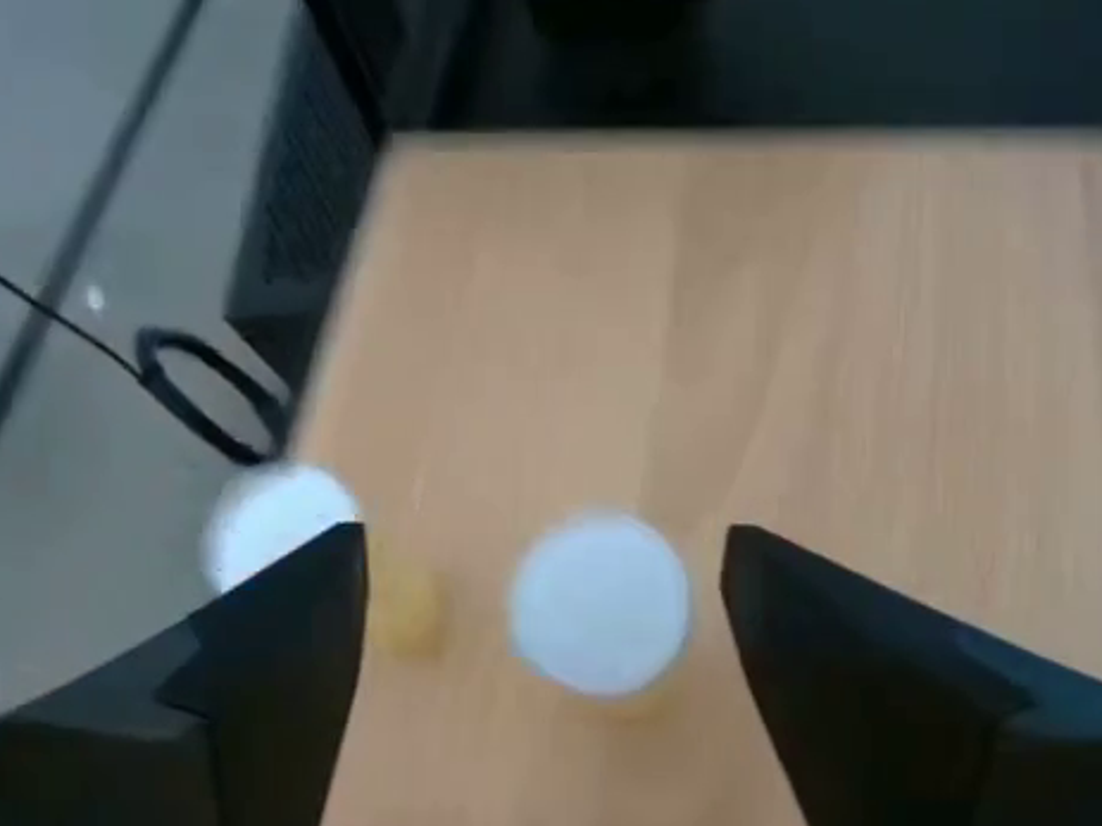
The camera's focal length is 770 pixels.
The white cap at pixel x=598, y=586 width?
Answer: Around 2.5 cm
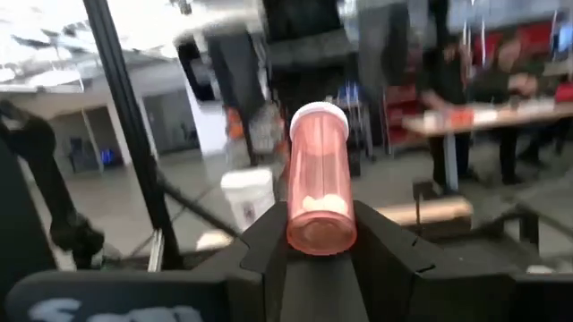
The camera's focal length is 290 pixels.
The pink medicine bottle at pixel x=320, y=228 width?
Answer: Around 2.2 cm
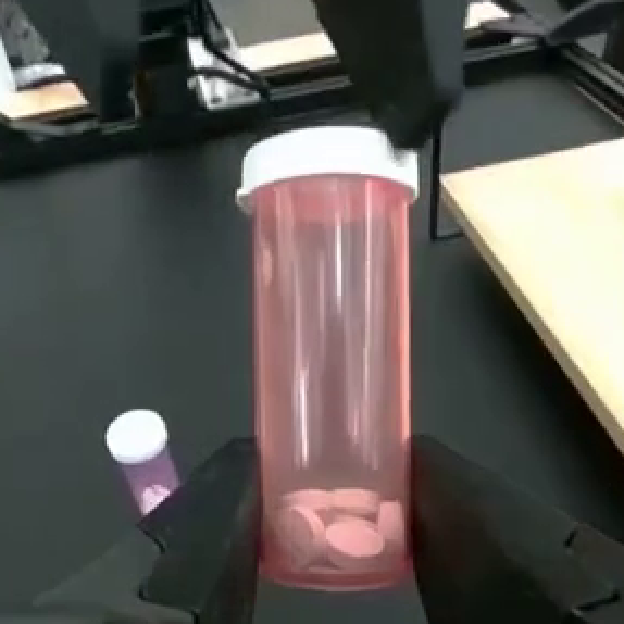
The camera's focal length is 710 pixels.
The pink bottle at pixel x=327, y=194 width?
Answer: Around 2.2 cm
